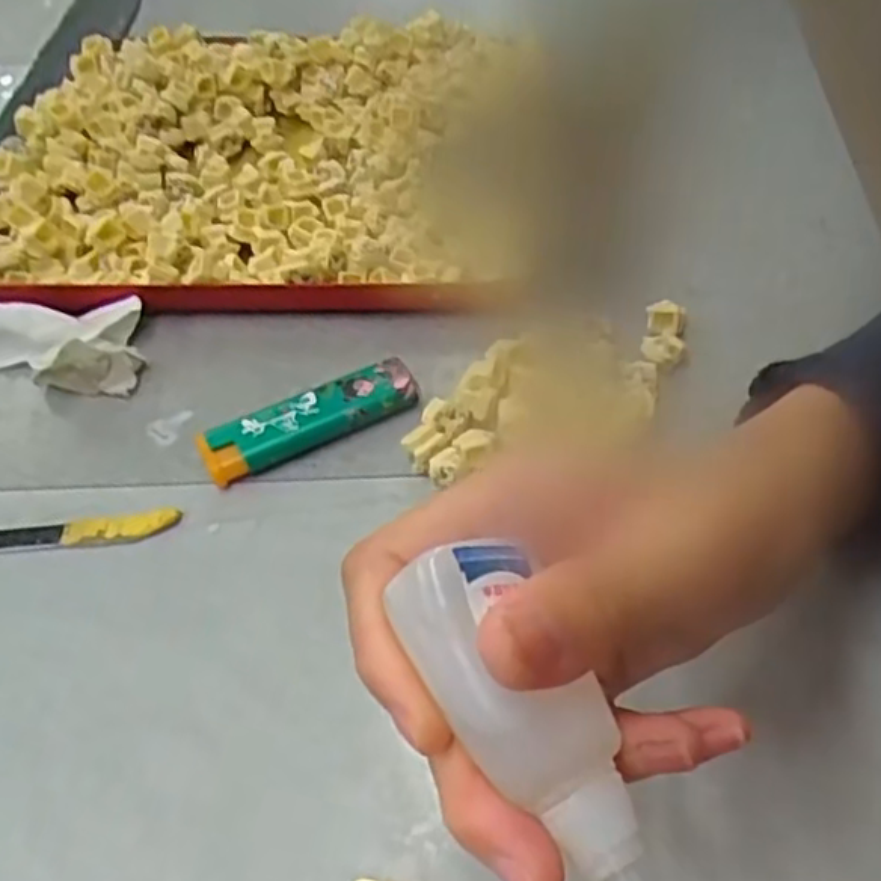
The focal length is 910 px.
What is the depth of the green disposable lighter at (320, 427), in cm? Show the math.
Endpoints: (203, 463), (414, 378)
Real size ≈ 8.3 cm
Apparent size = √((414 - 203)² + (463 - 378)²) = 227 px
Depth = focal length · real size / apparent size = 910 · 8.3 / 227 = 33.3 cm
